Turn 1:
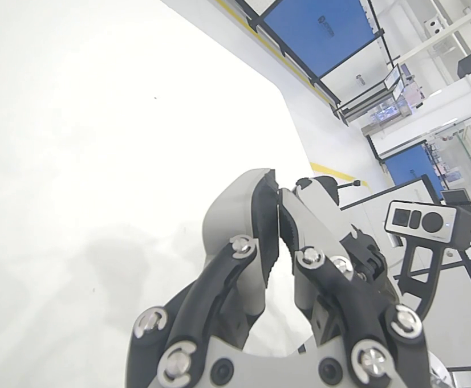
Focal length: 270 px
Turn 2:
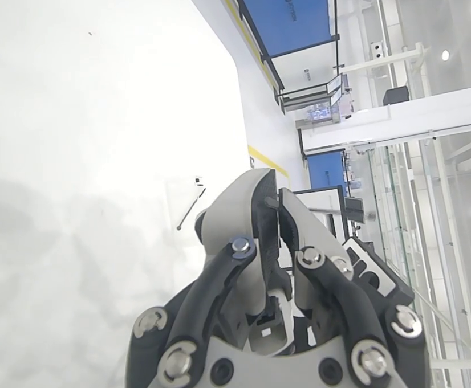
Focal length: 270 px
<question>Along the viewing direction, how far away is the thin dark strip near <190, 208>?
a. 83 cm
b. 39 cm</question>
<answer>b</answer>
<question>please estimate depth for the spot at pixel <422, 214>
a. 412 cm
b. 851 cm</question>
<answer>a</answer>
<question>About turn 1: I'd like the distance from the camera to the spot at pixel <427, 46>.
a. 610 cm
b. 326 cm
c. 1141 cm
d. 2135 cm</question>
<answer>b</answer>
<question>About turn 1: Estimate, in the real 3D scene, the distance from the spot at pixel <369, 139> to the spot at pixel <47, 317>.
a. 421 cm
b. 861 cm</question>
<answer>a</answer>
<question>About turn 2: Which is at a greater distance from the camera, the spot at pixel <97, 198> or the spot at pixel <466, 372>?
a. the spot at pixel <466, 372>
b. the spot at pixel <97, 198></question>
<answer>a</answer>
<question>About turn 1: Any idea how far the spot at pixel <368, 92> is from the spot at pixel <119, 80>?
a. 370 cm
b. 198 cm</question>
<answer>a</answer>
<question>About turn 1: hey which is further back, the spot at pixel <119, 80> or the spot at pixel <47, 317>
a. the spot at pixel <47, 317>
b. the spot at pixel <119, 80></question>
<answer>b</answer>
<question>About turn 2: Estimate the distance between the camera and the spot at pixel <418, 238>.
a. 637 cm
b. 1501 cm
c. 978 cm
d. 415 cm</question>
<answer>d</answer>
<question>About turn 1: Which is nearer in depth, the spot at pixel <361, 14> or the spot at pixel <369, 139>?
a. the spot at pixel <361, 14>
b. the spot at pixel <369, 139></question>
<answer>a</answer>
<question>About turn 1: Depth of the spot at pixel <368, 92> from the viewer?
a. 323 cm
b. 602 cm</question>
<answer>a</answer>
